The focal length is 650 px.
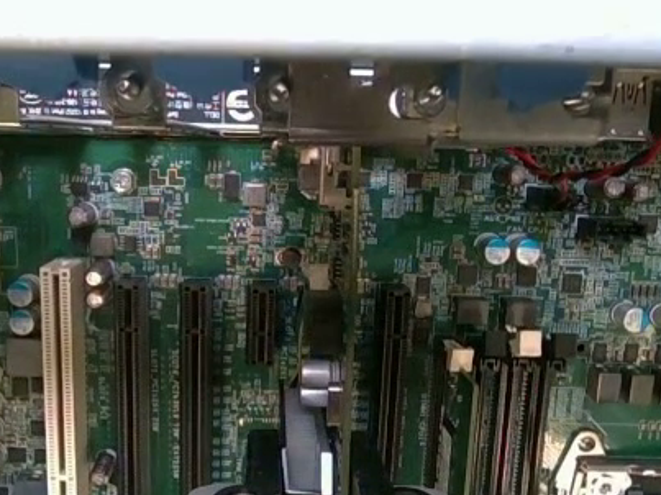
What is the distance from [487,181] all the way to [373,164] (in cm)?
3.6

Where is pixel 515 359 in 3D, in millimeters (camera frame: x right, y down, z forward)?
(56, 34, 202)

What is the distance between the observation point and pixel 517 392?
0.212m

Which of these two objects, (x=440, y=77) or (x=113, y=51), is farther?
(x=440, y=77)

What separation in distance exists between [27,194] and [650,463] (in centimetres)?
21.8

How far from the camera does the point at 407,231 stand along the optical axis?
0.204m

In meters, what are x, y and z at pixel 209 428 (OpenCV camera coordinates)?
(-0.039, 0.059, 0.206)

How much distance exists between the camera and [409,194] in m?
0.202

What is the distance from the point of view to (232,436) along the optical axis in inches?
8.23

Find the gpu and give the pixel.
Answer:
[317,346]

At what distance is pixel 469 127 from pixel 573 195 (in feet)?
0.363

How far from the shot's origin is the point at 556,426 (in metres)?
0.219

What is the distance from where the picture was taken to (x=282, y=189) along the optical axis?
0.650 ft

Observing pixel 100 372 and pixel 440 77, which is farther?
pixel 100 372

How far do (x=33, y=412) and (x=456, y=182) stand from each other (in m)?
0.154

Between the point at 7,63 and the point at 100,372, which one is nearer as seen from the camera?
the point at 7,63

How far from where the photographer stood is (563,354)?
196 millimetres

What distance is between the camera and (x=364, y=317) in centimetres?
20.6
